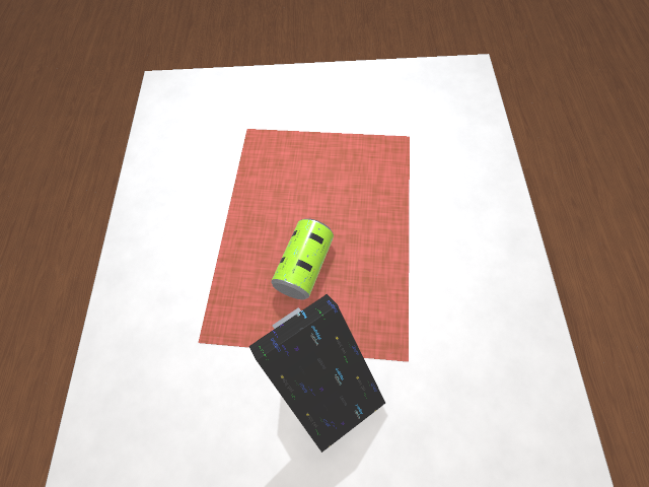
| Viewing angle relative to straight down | 26 degrees |
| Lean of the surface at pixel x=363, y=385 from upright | 36 degrees |
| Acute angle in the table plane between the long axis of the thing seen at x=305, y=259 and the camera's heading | 25 degrees |
